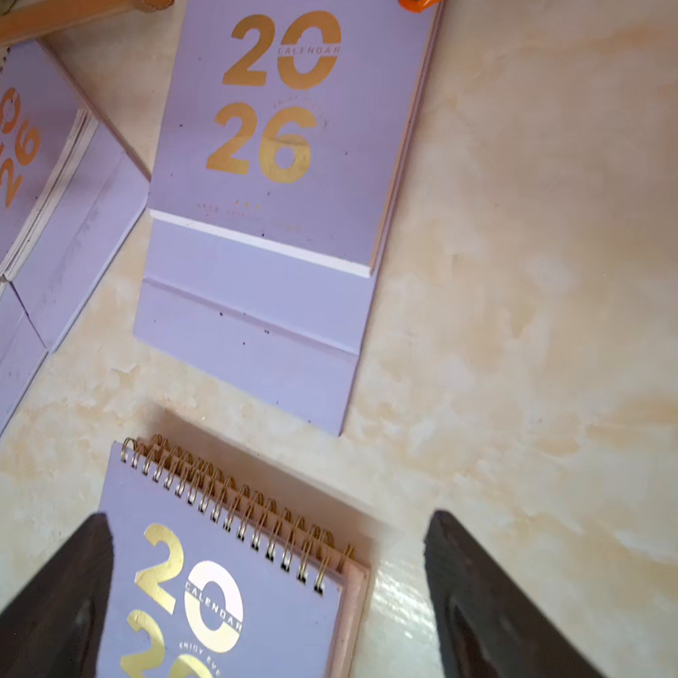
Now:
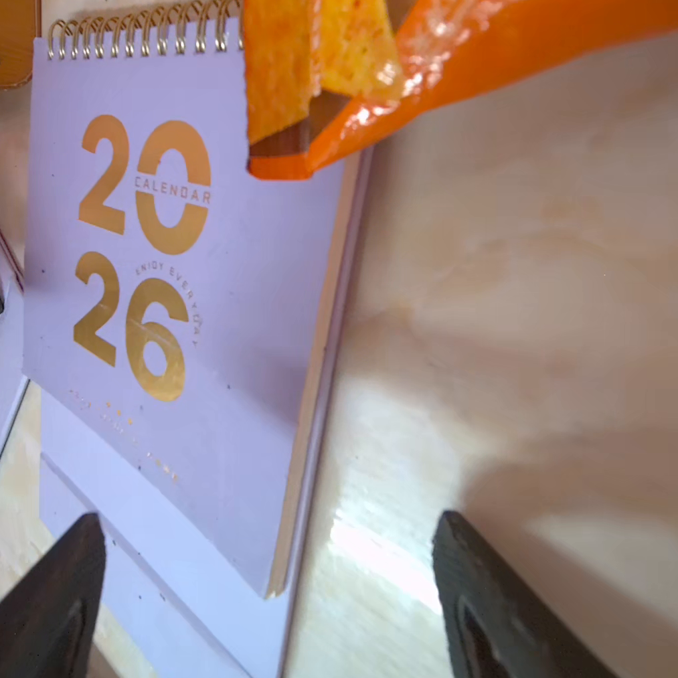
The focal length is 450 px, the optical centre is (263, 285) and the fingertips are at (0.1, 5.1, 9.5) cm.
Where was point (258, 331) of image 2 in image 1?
[370, 116]
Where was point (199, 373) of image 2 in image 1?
[323, 153]
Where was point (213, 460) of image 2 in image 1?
[330, 202]
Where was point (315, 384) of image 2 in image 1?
[403, 140]
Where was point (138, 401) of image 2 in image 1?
[266, 189]
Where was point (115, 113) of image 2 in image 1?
[264, 12]
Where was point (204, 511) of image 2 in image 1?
[318, 239]
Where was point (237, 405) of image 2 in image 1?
[352, 161]
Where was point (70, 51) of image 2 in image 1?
out of view
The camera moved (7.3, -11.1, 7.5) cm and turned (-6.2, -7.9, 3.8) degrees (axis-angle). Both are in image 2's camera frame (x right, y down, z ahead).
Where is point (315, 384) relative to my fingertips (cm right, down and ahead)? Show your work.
Same point in image 1: (403, 140)
Lens distortion: small, but non-square pixels can throw off triangulation
Depth by eye ≈ 11.4 cm
Right of the camera ≈ 1.3 cm
Down from the camera ≈ 2.3 cm
From the fingertips = (right, down, depth) − fingertips = (1.3, 2.3, 11.4) − (0.1, 5.1, 9.5) = (1.2, -2.8, 1.9) cm
Would closing now pinch that exact spot? no
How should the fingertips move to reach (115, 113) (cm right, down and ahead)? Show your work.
Same point in image 1: (264, 12)
Lens distortion: small
With the camera's turn undone = (264, 12) rotated by (6.2, 7.9, -3.8) degrees = (308, -64)
Disparity in x = 308 − 115 = 193 px
Pixels from centre = 308 − 263 = 45 px
Depth = (focal length × move right − pixels from centre × move ahead) ÷ disparity = (450 × 7.3 − 45 × 7.5) ÷ 193 = (3285 − 337.5) ÷ 193 = 2947.5 ÷ 193 = 15.3 cm
Right of the camera ≈ -5.0 cm
Down from the camera ≈ -5.4 cm
From the fingertips = (right, down, depth) − fingertips = (-5.0, -5.4, 15.3) − (0.1, 5.1, 9.5) = (-5.1, -10.5, 5.8) cm
Would closing now pinch that exact spot? no
